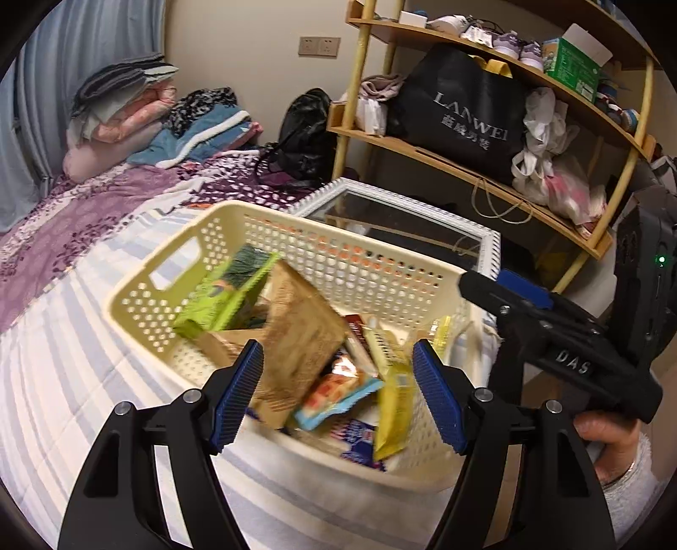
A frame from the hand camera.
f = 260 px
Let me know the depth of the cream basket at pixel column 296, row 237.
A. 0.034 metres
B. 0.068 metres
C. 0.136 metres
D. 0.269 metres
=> D. 0.269 metres
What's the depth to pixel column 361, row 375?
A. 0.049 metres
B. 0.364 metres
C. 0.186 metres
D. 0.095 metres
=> C. 0.186 metres
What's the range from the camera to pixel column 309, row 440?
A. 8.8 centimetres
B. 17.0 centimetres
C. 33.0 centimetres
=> B. 17.0 centimetres
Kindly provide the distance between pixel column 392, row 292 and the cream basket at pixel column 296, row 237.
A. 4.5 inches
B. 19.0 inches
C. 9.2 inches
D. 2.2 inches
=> A. 4.5 inches
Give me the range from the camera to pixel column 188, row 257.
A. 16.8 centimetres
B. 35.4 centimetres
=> B. 35.4 centimetres
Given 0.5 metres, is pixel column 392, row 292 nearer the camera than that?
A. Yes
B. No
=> A. Yes
